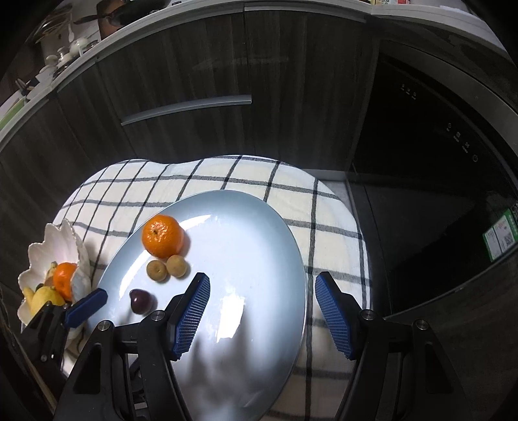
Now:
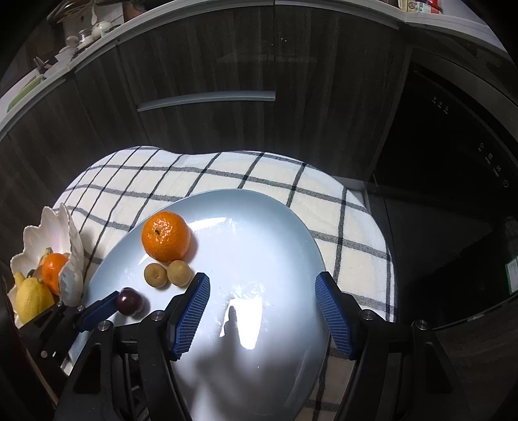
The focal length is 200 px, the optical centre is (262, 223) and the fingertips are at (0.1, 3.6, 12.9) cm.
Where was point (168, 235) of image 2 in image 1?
[165, 233]
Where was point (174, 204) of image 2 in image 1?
[166, 209]
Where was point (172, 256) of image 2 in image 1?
[169, 251]
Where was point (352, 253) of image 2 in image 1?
[325, 235]
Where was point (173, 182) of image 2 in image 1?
[163, 190]
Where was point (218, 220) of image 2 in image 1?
[205, 217]
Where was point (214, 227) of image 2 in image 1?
[203, 224]
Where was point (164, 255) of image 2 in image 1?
[162, 251]
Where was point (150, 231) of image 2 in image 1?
[149, 232]
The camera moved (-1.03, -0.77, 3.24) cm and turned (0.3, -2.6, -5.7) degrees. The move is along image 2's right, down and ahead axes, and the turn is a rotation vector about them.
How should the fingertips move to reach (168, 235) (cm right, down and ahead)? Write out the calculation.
In image 1: (165, 233)
Lens distortion: small
With the camera's turn undone = (165, 233) rotated by (-0.3, 2.6, 5.7) degrees = (175, 225)
Parallax in y = 225 − 235 = -10 px
Pixels from centre = 225 − 223 = 2 px
Depth = (focal length × move down − pixels from centre × move ahead) / parallax = (200 × (-0.77) − 2 × 3.24) / (-10) = (-154 − 6.48) / (-10) = -160.48 / (-10) = 16.0 cm
Right of the camera ≈ -8.1 cm
Down from the camera ≈ 1.0 cm
Offset = (right, down, depth) − fingertips = (-8.1, 1.0, 16.0) − (0.1, 3.6, 12.9) = (-8.2, -2.6, 3.1) cm
Between the fingers? no
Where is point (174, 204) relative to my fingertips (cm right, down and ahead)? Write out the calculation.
In image 1: (166, 209)
Lens distortion: small
With the camera's turn undone = (166, 209) rotated by (-0.3, 2.6, 5.7) degrees = (179, 201)
Parallax in x = 179 − 174 = 5 px, too small to triangulate
Estimated depth ≈ 19.9 cm
Right of the camera ≈ -9.5 cm
Down from the camera ≈ -2.0 cm
Offset = (right, down, depth) − fingertips = (-9.5, -2.0, 19.9) − (0.1, 3.6, 12.9) = (-9.6, -5.6, 7.0) cm
Between the fingers? no
